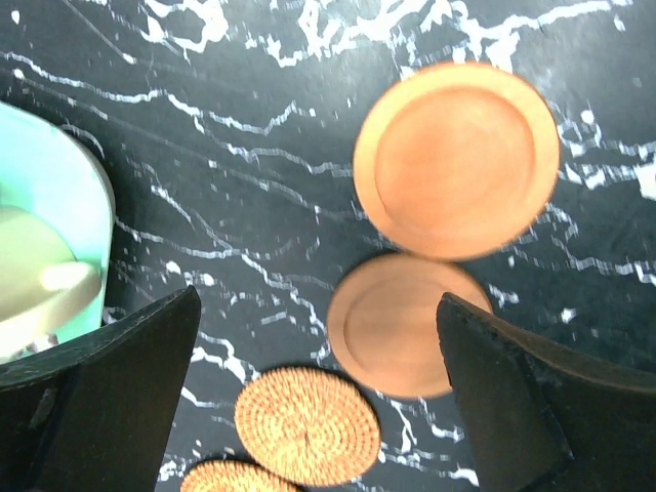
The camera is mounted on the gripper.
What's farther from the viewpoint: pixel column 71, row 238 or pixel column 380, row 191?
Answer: pixel column 71, row 238
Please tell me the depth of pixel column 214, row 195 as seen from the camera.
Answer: 21.5 cm
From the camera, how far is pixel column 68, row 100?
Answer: 20.9 cm
